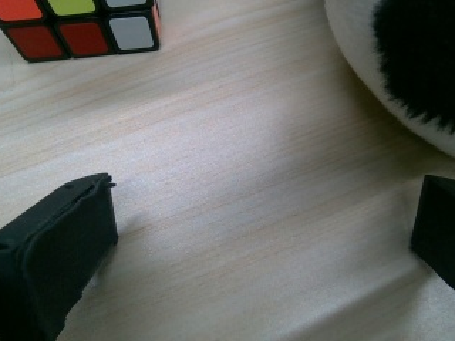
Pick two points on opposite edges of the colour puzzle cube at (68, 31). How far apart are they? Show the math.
Actual span ≈ 5.7 cm
Edge pixels: (3, 31), (158, 31)
Apparent span = 158 - 3 = 155 px
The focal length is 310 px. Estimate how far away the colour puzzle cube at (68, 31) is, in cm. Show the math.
Depth = focal length · actual span / apparent span = 310 · 5.7 / 155 = 11.4 cm
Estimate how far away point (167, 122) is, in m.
0.116
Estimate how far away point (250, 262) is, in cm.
9.4
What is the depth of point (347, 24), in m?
0.081
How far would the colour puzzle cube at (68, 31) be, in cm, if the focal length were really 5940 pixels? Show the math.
Depth = focal length · actual span / apparent span = 5940 · 5.7 / 155 = 218.4 cm
